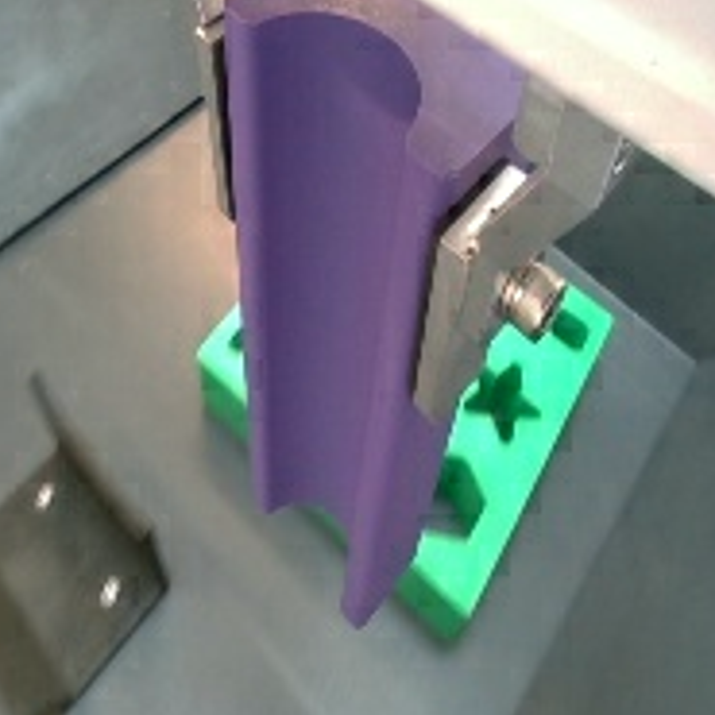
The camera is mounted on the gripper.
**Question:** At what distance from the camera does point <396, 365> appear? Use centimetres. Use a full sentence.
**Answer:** Looking through the camera, point <396, 365> is about 12.9 centimeters away.

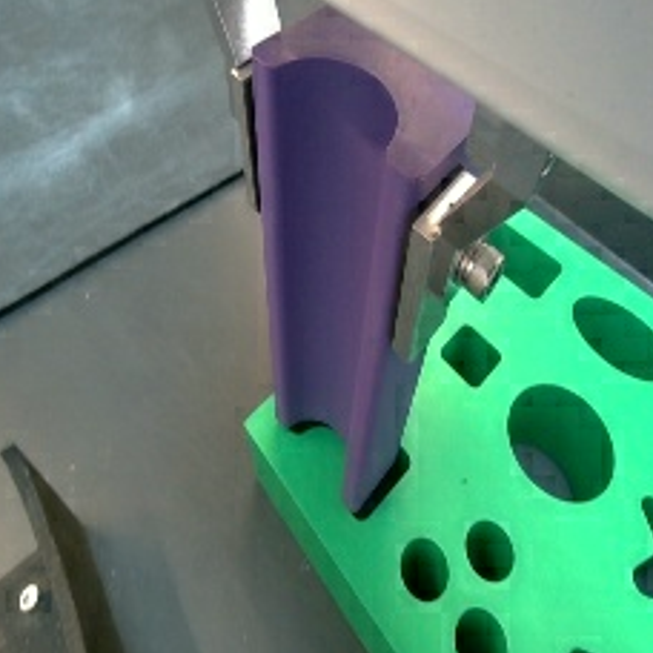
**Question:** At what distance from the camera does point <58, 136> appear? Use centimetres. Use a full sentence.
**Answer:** Looking through the camera, point <58, 136> is about 36.8 centimeters away.

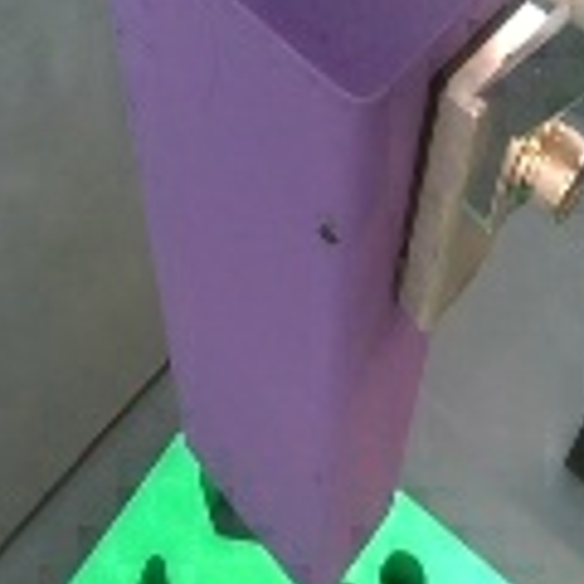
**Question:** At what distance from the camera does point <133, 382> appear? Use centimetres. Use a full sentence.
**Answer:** Looking through the camera, point <133, 382> is about 45.7 centimeters away.

